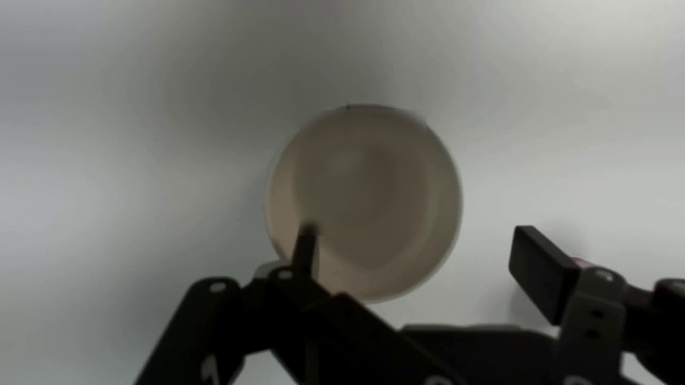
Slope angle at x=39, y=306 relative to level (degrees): 0
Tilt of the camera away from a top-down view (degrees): 6
